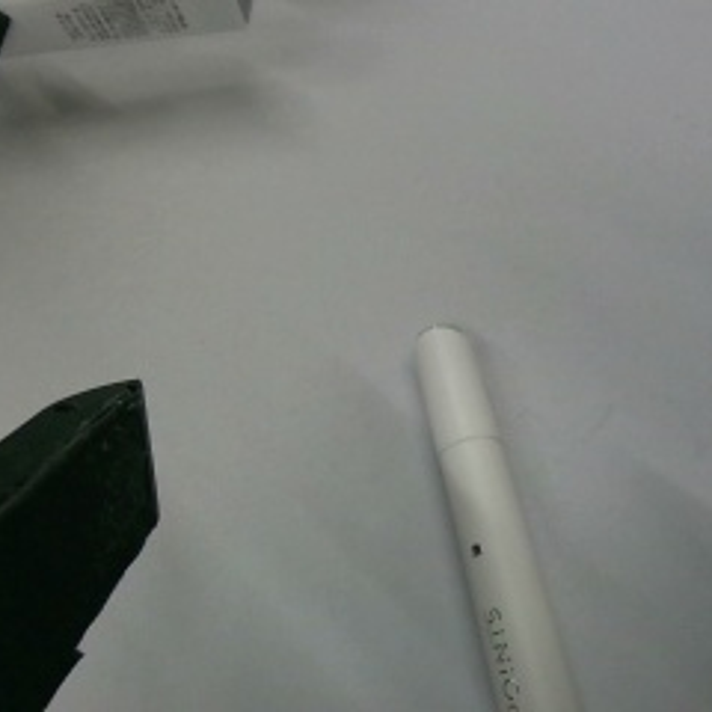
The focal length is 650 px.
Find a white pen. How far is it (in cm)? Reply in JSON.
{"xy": [485, 502], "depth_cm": 11.4}
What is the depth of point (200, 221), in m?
0.18
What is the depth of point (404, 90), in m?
0.19
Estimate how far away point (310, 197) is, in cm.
17.6
